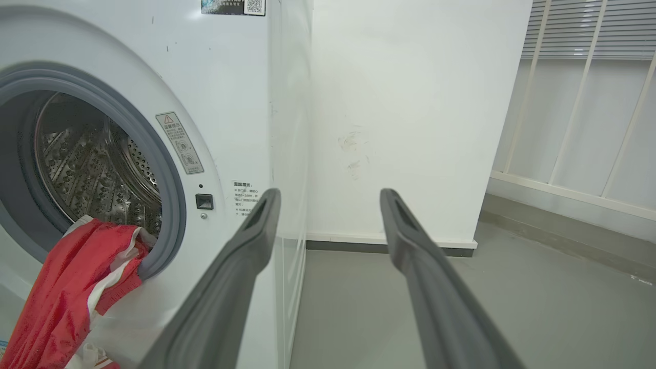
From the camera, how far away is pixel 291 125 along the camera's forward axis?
41.5 cm

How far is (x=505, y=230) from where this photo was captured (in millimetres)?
1240

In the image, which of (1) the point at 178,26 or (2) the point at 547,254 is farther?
(2) the point at 547,254

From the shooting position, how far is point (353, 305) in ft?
2.561

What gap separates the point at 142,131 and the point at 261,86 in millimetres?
167

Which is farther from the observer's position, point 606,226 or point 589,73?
point 606,226

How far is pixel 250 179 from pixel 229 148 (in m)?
0.042

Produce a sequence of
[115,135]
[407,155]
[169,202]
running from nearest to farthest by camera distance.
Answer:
[169,202] < [115,135] < [407,155]

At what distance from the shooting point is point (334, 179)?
94.9 centimetres

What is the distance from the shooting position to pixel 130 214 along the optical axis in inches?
26.04

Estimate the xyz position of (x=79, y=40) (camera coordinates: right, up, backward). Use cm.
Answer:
(-27.9, 15.9, -27.0)

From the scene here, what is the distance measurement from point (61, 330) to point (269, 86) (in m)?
0.392

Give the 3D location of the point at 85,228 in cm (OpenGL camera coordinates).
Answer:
(-38.5, -7.5, -39.0)

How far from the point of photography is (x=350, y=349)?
2.103 feet

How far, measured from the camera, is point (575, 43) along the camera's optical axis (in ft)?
3.443

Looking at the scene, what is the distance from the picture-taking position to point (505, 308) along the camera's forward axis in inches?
30.80

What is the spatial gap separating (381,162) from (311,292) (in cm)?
50.4

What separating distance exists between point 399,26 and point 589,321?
1.079 meters

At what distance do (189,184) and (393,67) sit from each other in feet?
2.366

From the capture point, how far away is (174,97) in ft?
0.938

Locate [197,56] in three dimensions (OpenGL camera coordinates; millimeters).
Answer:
(-135, 130, -261)

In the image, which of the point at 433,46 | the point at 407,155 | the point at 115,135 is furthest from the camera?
the point at 407,155

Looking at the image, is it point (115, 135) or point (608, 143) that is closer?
point (115, 135)
